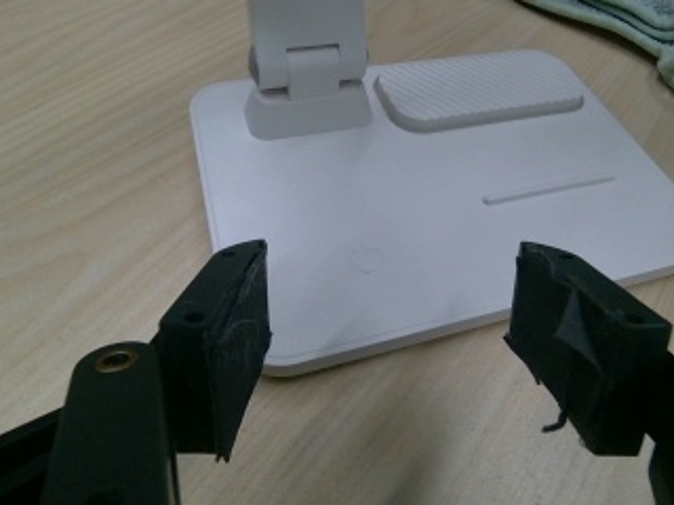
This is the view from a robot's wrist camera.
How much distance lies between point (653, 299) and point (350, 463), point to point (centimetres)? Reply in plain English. Somewhere around 11.8 cm.
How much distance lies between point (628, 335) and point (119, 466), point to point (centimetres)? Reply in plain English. Somewhere around 6.9 cm.
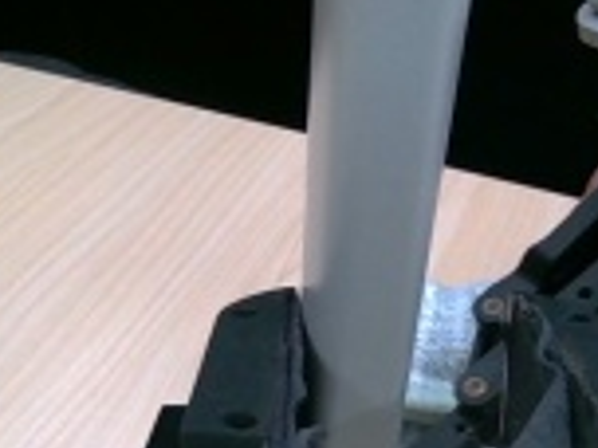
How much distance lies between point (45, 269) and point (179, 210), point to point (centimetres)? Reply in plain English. Somewhere around 8.3 cm.
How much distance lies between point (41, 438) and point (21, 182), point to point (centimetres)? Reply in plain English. Somewhere around 20.1 cm.
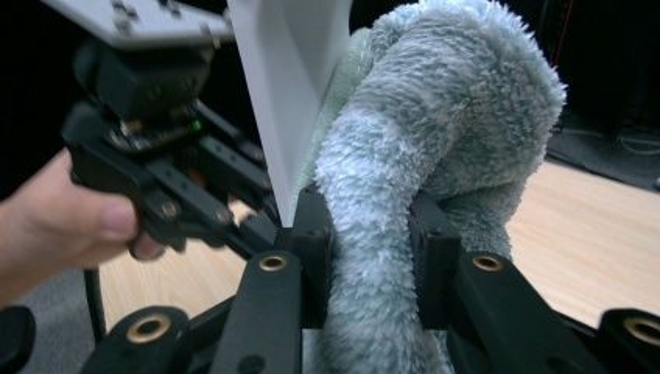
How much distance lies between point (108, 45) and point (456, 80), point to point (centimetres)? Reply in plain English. Somewhere around 14.1 cm.
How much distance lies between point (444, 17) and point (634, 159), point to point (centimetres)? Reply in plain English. Somewhere around 199.2 cm.
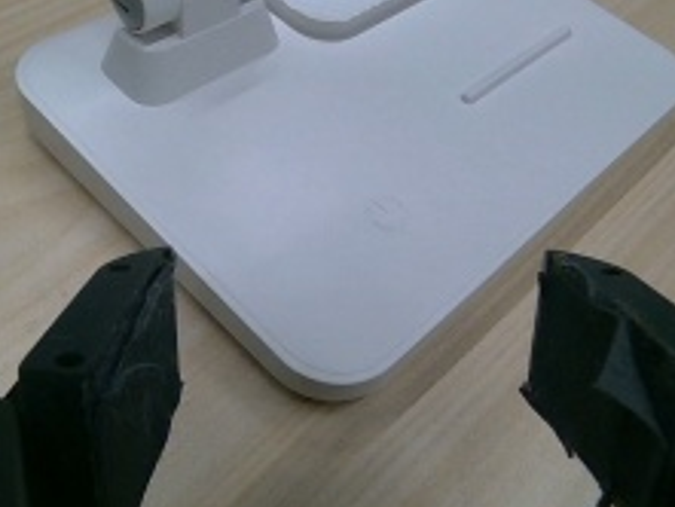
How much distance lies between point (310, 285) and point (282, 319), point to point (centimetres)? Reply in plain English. Somewhere around 1.0 cm.
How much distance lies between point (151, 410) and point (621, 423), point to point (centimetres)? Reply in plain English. Somewhere around 5.8 cm.
